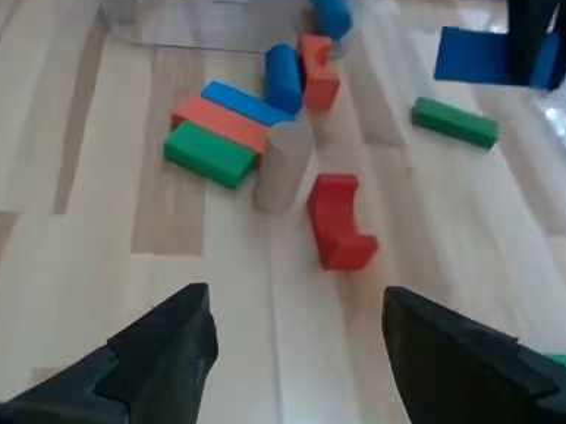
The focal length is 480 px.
In the actual world, the wood cylinder near 288,151 is how far from the blue block near 282,60? -> Looks like 5.6in.
